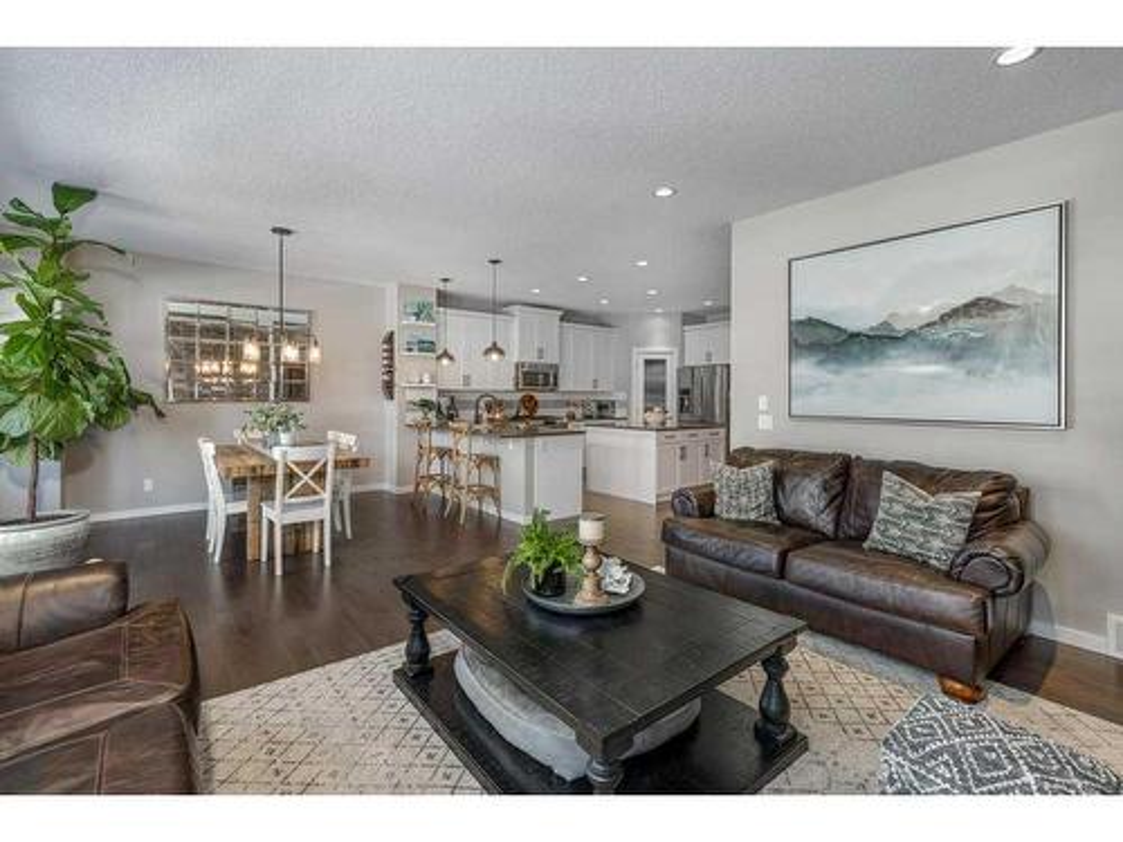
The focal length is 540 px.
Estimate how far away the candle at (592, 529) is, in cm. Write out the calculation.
Edge pixels: (591, 512), (591, 546)
Actual size ≈ 12.3 cm
Size in pixels = 546 - 512 = 34 px
Distance from the camera = focal length · actual size / size in pixels = 540 · 12.3 / 34 = 195.4 cm
